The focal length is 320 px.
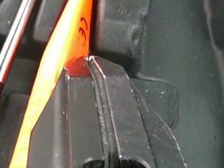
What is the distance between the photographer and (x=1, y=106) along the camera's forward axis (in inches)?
3.74

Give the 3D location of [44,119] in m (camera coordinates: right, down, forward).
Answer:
(-0.020, 0.011, 0.095)

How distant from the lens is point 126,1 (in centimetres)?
11.8

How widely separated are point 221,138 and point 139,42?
4.3 centimetres

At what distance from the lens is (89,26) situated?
0.376 feet

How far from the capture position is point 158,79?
0.402 feet

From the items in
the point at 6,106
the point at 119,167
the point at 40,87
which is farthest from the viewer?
the point at 40,87

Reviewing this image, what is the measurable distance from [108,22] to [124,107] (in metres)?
0.033

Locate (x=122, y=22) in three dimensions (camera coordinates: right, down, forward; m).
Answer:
(0.004, -0.022, 0.114)

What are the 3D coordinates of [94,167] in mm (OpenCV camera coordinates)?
(-4, 17, 66)

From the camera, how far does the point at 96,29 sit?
0.113 m

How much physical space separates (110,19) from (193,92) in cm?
4.1

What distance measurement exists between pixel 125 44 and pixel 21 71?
0.123ft

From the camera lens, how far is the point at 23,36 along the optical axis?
0.111 meters

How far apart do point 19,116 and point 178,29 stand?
0.077m

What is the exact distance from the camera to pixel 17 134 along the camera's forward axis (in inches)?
3.47

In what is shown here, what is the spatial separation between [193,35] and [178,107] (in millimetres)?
35

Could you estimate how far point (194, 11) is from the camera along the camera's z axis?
0.142 meters

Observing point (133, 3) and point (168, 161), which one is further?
point (133, 3)

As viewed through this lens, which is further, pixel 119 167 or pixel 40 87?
pixel 40 87

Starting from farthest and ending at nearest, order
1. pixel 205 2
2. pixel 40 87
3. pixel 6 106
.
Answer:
pixel 205 2, pixel 40 87, pixel 6 106

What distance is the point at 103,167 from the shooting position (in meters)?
0.066

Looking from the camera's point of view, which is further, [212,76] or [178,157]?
[212,76]
